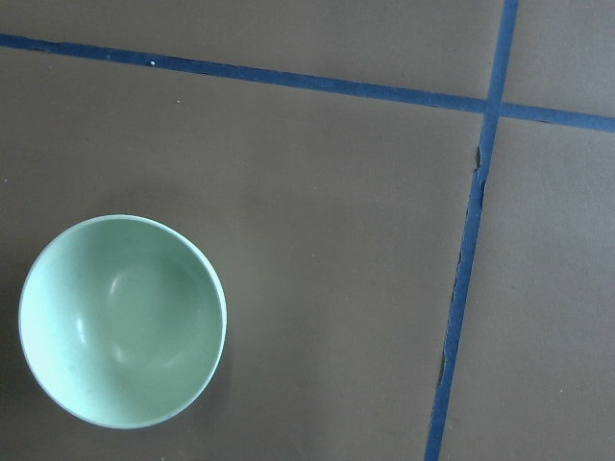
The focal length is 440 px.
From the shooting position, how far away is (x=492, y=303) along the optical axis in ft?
1.050

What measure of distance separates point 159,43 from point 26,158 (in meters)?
0.136

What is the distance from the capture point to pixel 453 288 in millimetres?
322

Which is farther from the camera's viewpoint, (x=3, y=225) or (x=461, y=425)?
(x=3, y=225)

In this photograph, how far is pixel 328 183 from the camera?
326 millimetres

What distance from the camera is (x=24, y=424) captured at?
0.346 m

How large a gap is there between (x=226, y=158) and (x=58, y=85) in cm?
14.2

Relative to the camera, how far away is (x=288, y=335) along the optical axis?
0.331m

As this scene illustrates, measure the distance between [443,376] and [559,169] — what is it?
17.0 centimetres

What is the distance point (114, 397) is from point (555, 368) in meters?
0.309

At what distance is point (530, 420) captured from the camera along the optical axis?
1.050 ft

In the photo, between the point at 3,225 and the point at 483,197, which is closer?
the point at 483,197

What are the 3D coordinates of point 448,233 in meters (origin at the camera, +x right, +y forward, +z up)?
(0.101, 0.321, -0.003)

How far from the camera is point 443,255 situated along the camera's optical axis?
1.056 feet

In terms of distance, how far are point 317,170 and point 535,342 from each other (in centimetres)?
20.0

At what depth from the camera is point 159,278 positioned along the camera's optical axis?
325 millimetres

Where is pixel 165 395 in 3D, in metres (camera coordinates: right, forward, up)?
(-0.096, 0.299, -0.112)

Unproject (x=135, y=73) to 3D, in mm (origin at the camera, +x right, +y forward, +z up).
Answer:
(-130, 334, 117)

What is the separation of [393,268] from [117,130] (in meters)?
0.231

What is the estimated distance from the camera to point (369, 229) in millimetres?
325
